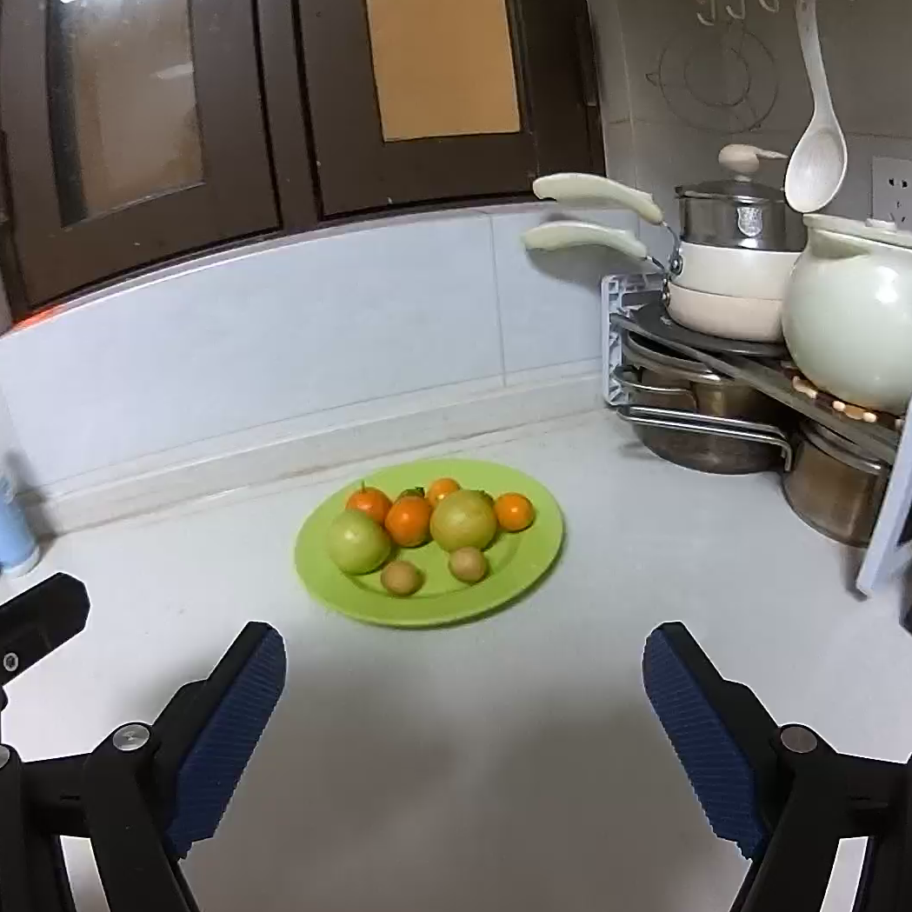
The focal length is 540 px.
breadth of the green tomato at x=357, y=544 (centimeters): 4.8
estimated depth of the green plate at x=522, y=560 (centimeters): 39.3
